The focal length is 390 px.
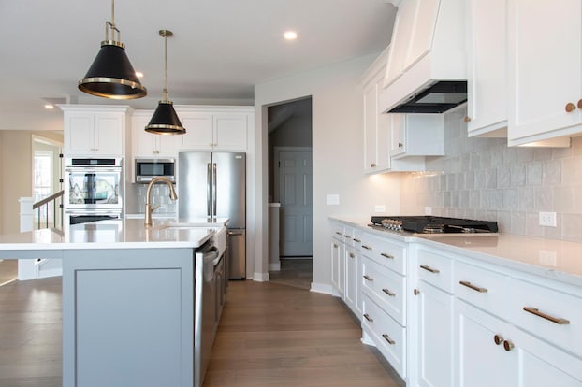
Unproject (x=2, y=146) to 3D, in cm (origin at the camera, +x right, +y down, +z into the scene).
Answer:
(-582, -95, 786)

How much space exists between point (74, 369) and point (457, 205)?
2.60 meters

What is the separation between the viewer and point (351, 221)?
11.8ft

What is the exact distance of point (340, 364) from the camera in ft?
8.57

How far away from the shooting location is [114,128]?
545 cm

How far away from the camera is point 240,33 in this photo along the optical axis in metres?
3.76

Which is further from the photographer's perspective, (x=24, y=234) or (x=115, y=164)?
(x=115, y=164)

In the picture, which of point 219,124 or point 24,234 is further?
point 219,124

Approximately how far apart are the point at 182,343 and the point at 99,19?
297cm

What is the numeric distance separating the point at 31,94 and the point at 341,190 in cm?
507

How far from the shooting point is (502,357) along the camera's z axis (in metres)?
1.35

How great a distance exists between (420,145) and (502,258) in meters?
1.86

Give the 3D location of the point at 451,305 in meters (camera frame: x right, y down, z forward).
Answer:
(0.71, 0.50, 1.71)

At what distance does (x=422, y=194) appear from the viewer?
3.53 m

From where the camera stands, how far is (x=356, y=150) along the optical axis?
453 cm

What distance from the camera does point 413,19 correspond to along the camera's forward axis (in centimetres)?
253

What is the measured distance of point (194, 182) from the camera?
5.39m

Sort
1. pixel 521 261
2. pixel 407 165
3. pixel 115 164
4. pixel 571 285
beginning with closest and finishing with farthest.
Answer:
1. pixel 571 285
2. pixel 521 261
3. pixel 407 165
4. pixel 115 164

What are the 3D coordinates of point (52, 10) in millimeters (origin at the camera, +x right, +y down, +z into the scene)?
(-2014, -1548, 3296)

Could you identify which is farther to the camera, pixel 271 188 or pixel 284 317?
pixel 271 188

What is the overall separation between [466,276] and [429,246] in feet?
1.20

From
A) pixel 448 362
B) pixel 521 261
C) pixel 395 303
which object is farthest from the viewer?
pixel 395 303

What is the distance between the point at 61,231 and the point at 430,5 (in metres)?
2.72
